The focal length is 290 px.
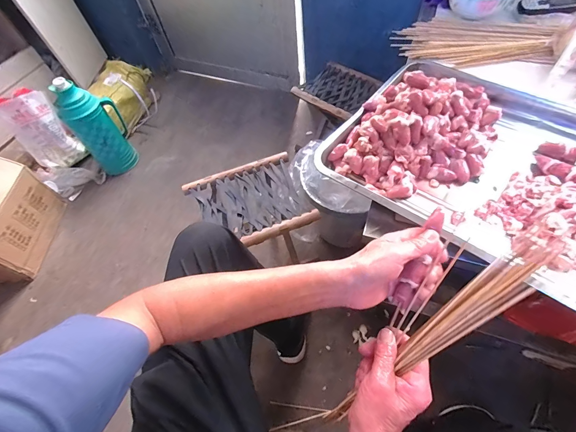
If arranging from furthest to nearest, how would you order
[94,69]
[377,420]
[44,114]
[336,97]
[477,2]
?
1. [94,69]
2. [44,114]
3. [336,97]
4. [477,2]
5. [377,420]

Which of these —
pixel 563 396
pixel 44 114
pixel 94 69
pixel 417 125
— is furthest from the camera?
pixel 94 69

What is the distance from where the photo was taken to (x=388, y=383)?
0.308 meters

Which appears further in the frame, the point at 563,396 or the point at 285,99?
the point at 285,99

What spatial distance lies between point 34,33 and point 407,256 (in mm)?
1459

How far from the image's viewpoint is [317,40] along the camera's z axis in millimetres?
1145

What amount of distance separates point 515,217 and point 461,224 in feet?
0.223

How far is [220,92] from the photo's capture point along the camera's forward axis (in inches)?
53.62

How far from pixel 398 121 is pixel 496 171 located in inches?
6.93

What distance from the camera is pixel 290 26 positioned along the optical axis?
1139mm

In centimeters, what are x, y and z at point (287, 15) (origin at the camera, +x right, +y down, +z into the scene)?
(-0.3, -76.0, 111.1)

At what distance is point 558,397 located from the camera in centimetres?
68.3

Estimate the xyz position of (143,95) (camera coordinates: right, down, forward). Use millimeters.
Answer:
(-636, -528, 1286)

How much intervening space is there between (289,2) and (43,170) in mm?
1107

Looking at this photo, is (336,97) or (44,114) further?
(44,114)

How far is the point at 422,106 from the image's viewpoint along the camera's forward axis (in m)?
0.436

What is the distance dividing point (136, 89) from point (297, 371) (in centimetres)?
127.0

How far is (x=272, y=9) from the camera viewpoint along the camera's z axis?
1125 mm

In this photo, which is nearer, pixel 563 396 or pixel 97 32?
pixel 563 396

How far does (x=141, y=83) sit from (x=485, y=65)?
4.305 ft

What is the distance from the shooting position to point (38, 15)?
1030 millimetres

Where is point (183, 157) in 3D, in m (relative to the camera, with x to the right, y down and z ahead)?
(-0.439, -0.245, 1.226)

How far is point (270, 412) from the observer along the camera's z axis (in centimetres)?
72.9
